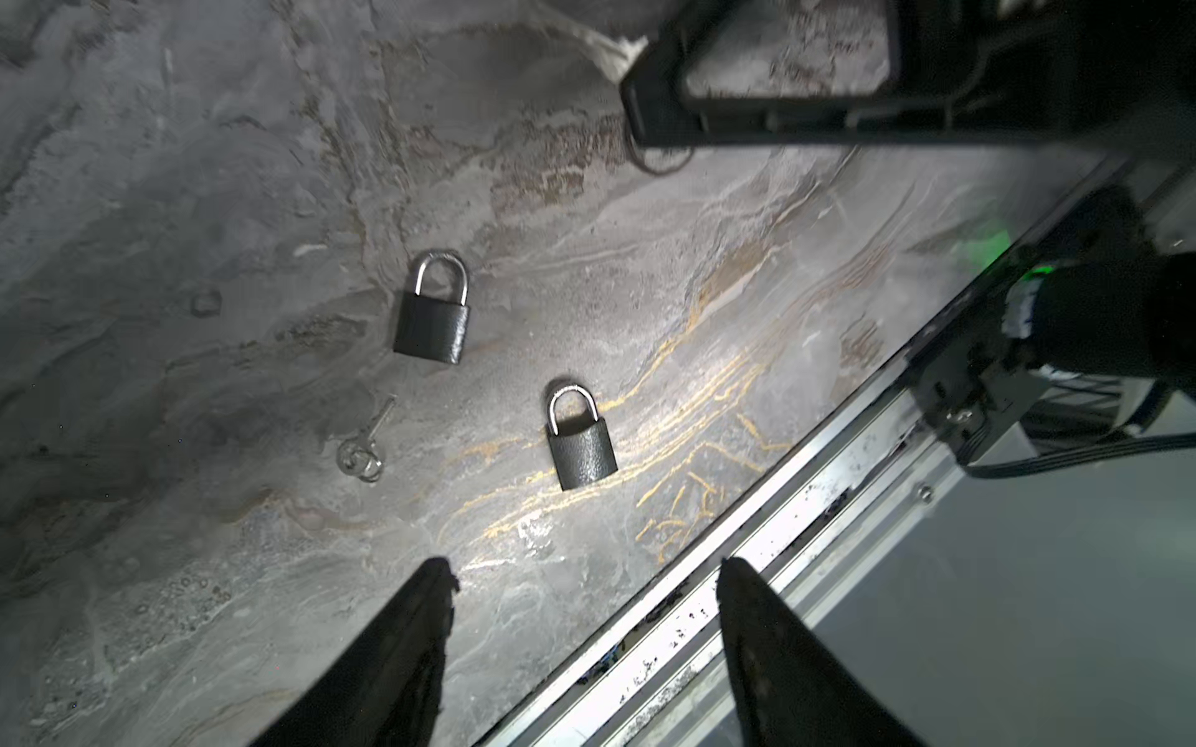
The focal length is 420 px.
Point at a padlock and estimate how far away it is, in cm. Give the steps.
Position in the image: (583, 452)
Opposite edges: (549, 442), (606, 427)
Size in the image = √((606 − 549)² + (442 − 427)²) = 59 px
Physical size ≈ 3.1 cm
Distance from the camera = focal length × physical size / size in the image = 420 × 3.1 / 59 = 22.1 cm
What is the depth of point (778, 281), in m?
0.246
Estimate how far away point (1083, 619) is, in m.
0.293
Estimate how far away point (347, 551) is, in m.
0.210
